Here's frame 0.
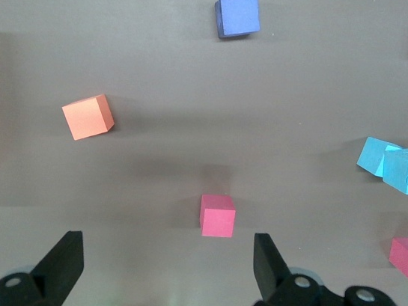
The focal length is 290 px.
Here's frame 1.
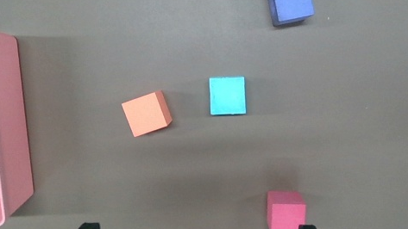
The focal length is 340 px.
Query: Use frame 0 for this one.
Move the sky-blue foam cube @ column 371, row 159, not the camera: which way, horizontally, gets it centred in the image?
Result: left
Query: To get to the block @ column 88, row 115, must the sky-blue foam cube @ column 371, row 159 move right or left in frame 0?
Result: left
